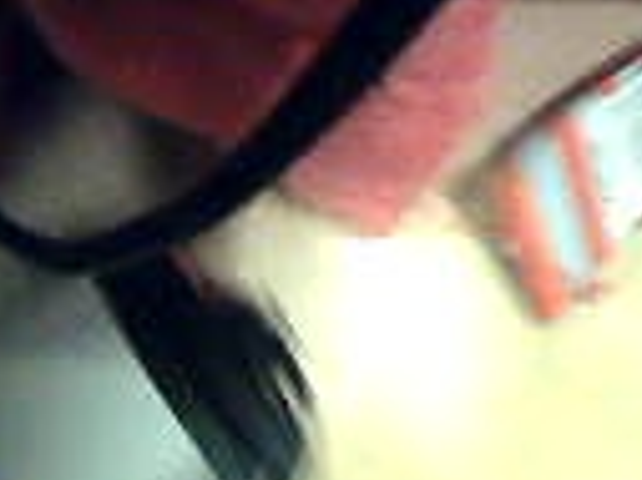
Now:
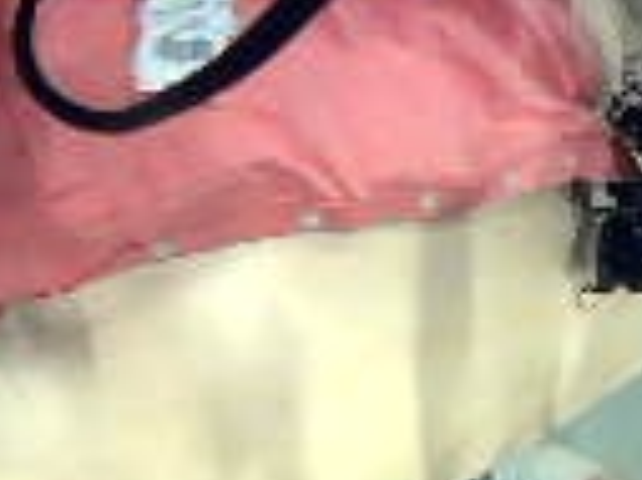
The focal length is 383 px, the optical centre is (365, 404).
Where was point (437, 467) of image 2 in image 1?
out of view
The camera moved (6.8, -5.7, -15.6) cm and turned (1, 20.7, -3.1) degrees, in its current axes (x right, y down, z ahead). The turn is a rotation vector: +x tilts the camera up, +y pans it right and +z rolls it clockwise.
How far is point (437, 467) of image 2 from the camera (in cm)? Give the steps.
Same point in image 1: out of view, so can't triangulate
Depth ~ 34.3 cm
